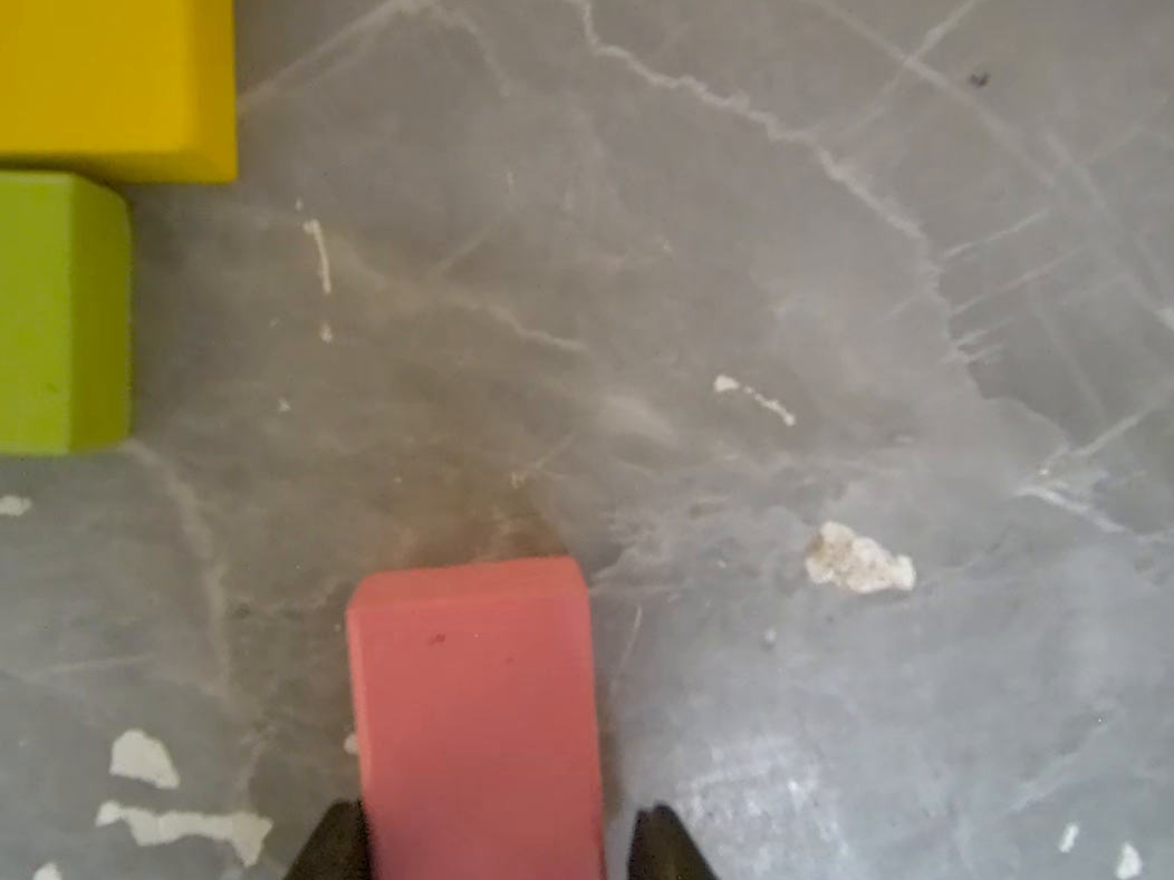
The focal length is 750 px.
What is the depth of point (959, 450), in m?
0.100
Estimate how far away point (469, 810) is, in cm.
8.6
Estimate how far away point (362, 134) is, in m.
0.096
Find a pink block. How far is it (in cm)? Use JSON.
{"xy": [471, 642], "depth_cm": 8.5}
